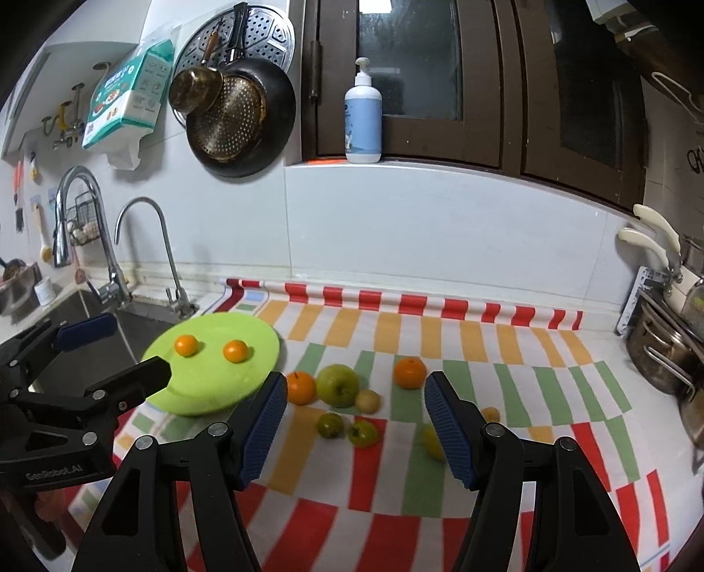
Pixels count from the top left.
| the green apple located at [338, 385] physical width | 2 inches |
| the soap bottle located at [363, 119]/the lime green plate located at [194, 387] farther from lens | The soap bottle |
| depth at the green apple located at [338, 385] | 11 inches |
